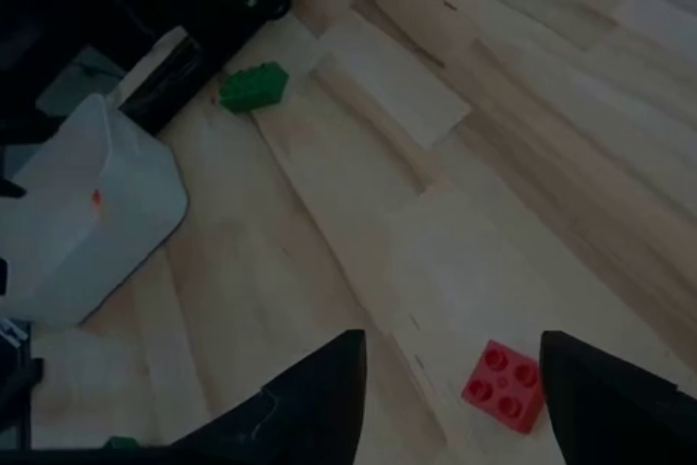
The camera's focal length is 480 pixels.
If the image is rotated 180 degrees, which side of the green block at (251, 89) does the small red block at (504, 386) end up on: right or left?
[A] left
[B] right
A

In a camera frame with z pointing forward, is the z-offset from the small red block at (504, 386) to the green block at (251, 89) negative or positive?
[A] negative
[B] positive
B

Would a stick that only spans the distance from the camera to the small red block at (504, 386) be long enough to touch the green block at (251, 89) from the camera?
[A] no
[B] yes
A

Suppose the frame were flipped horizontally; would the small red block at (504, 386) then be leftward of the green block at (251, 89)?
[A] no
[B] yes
B

